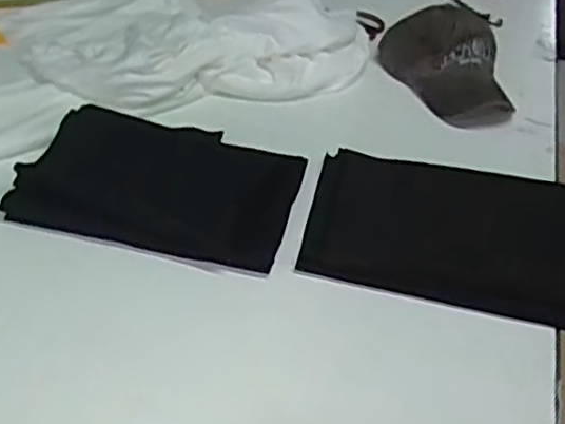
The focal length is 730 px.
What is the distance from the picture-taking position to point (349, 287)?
816 mm

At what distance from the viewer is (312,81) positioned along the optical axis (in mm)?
1134

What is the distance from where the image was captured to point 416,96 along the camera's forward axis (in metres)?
1.162

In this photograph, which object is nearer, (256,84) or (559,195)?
(559,195)

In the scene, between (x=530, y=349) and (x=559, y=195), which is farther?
(x=559, y=195)

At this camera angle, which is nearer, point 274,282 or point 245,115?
point 274,282

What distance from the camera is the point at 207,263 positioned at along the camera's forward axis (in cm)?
83.2

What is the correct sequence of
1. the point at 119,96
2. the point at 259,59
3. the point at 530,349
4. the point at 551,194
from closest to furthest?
1. the point at 530,349
2. the point at 551,194
3. the point at 119,96
4. the point at 259,59

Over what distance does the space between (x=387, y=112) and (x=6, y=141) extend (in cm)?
54.0

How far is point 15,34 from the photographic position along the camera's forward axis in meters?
1.202

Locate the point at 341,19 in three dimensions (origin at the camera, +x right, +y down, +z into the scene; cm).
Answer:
(9.7, -32.1, 122.0)

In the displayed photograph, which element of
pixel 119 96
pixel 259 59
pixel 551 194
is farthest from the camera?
pixel 259 59

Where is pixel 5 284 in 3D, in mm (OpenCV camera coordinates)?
(-302, 79, 793)

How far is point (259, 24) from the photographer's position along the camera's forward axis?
1121 millimetres

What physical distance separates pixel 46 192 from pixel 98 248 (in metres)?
0.109

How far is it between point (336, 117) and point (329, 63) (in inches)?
4.32

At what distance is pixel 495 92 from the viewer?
1.122 meters

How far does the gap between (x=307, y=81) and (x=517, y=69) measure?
1.042 ft

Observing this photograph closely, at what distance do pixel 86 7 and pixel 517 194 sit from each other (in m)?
0.750

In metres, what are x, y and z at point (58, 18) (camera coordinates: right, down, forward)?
(-0.377, -0.326, 1.220)

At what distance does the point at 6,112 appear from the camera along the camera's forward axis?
3.355ft

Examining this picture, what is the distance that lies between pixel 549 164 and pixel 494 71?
0.592 ft

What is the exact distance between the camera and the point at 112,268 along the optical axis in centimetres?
82.0
